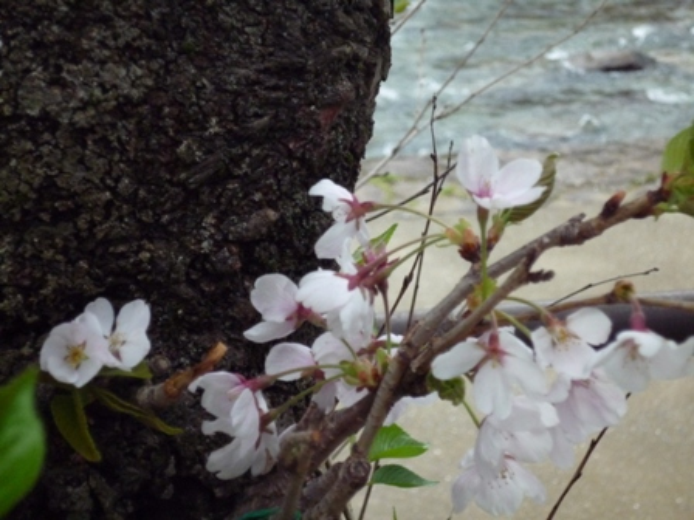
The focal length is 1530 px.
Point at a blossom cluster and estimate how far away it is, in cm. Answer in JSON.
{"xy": [96, 342], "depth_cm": 50.8}
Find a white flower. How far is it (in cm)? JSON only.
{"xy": [493, 369], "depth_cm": 47.9}
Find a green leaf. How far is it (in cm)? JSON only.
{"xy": [133, 410], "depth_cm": 54.7}
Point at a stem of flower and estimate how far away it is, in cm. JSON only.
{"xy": [414, 212], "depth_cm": 50.9}
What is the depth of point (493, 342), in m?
0.480
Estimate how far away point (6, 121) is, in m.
0.565
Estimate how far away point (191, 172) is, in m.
0.602
